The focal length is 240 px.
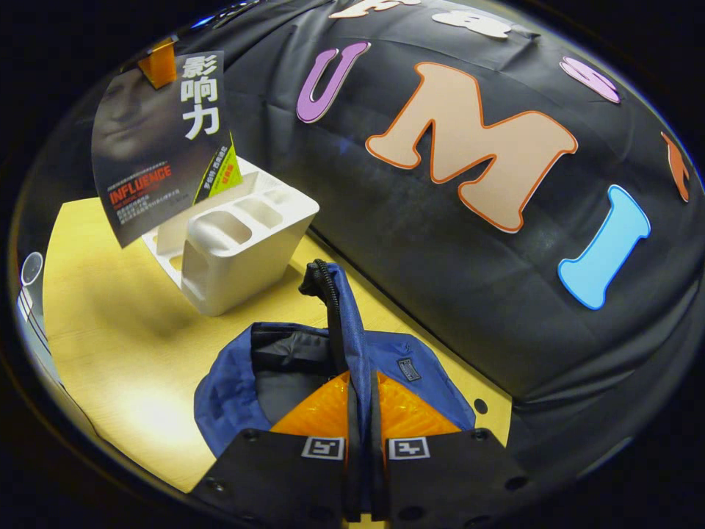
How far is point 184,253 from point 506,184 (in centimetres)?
55.6

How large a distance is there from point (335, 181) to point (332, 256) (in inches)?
9.45

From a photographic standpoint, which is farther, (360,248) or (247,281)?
(360,248)

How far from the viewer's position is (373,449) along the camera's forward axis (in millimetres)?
60

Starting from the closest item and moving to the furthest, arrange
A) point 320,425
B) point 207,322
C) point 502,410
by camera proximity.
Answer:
point 320,425, point 207,322, point 502,410

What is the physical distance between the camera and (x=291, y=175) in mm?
591

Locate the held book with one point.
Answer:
(159, 147)

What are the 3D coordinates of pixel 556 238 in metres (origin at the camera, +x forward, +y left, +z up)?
(0.321, -0.384, 0.060)

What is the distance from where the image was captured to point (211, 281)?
28.5 cm

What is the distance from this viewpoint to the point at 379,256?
22.75 inches

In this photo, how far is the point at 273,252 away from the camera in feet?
1.27

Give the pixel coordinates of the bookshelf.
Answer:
[240, 242]

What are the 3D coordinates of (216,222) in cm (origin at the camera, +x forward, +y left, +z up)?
(31.7, 21.1, 7.5)

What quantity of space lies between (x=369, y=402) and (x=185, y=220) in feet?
1.47

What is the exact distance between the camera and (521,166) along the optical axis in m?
0.31

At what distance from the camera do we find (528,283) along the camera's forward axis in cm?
38.3

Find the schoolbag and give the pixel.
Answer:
(240, 382)

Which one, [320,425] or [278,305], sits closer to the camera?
[320,425]

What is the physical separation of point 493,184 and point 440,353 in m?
0.46

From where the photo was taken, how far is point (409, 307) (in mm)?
584
